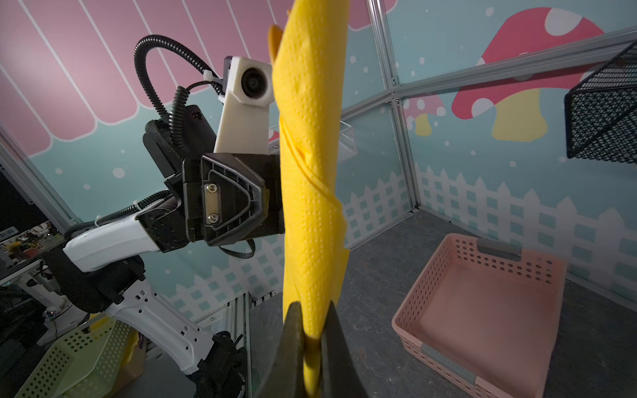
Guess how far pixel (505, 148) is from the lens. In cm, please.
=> 52.4
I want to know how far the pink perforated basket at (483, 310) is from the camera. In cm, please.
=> 47.1
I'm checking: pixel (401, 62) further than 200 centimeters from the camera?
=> nope
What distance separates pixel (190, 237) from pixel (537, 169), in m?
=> 0.662
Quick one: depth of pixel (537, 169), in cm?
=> 48.0
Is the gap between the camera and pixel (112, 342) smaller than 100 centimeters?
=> yep
